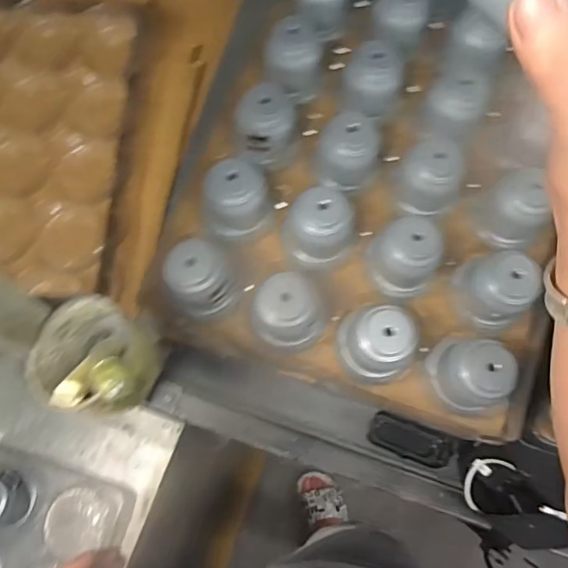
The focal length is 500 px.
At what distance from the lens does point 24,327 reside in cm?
37.6

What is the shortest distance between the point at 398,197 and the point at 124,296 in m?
0.456

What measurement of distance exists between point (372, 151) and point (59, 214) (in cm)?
48.3

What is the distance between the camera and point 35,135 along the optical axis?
83.0cm

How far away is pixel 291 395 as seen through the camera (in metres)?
0.718

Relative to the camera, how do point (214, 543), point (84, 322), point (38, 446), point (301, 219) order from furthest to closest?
point (214, 543) → point (38, 446) → point (301, 219) → point (84, 322)

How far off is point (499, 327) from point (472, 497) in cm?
23.8

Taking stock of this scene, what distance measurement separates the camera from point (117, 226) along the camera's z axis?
0.788 metres

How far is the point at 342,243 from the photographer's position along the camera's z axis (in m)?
0.601

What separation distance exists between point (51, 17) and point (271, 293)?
0.666m

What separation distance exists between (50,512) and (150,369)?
0.455 meters

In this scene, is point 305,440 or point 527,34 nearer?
point 527,34

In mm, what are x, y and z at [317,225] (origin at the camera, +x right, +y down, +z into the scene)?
(38, -65, 570)

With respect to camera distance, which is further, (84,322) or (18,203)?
(18,203)

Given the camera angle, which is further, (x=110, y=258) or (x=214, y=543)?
(x=214, y=543)

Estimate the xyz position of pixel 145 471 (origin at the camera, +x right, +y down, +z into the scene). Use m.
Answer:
(-0.213, 0.288, 0.749)

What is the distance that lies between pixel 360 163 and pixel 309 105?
0.459ft

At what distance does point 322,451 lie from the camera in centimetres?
71.7

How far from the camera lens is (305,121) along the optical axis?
674mm

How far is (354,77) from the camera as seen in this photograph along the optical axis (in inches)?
25.71

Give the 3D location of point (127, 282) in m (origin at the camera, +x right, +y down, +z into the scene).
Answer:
(-0.254, 0.000, 0.812)

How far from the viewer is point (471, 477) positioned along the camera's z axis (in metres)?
0.634

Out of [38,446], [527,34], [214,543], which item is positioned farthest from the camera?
[214,543]
